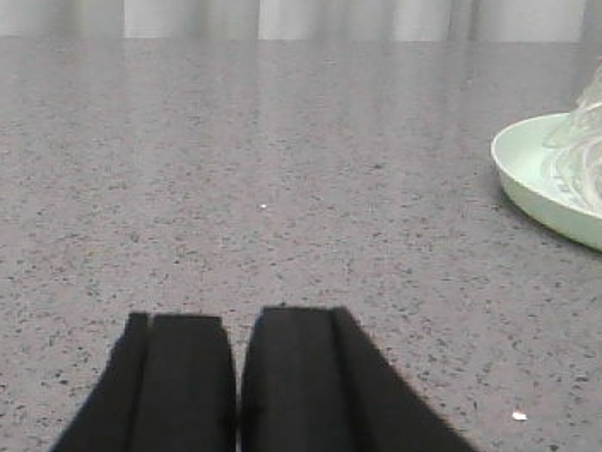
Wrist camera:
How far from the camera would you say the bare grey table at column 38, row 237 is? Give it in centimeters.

37.2 cm.

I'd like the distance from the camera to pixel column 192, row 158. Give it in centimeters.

47.2 cm.

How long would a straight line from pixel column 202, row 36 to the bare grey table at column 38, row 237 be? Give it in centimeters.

45.3 cm.

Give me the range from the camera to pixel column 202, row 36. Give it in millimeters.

785 mm.

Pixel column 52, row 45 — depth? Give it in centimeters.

72.7 cm.

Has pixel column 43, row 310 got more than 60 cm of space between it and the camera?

No.

